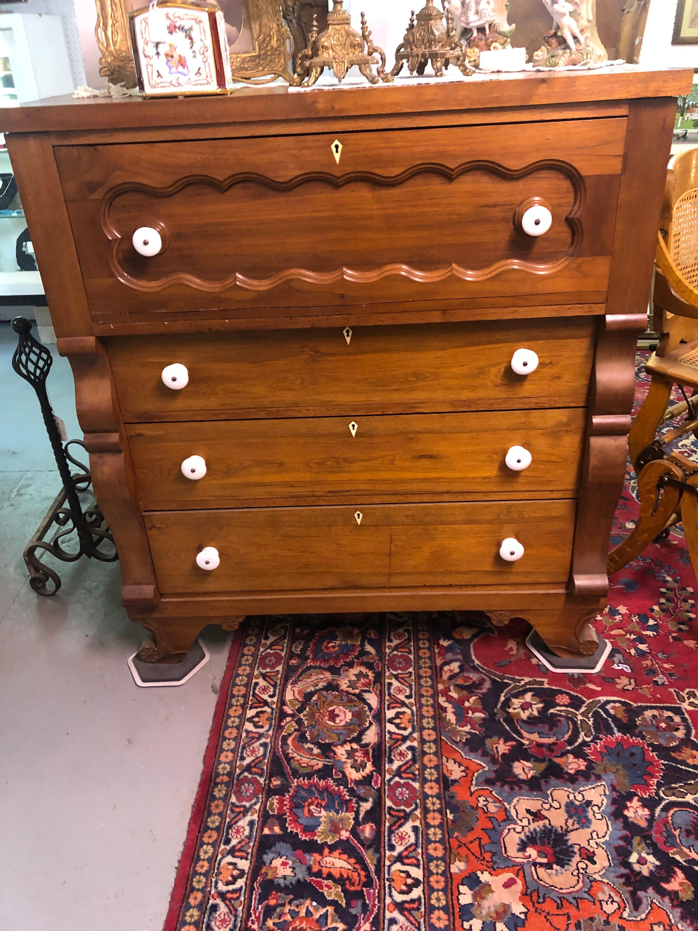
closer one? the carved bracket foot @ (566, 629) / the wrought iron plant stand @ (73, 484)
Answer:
That's the carved bracket foot.
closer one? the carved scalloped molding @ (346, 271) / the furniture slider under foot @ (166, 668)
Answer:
That's the carved scalloped molding.
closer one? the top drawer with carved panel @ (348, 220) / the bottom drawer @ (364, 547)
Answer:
That's the top drawer with carved panel.
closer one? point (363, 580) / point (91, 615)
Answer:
That's point (363, 580).
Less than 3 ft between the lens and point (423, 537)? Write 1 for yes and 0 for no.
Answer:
0
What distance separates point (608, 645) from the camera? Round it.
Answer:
7 ft.
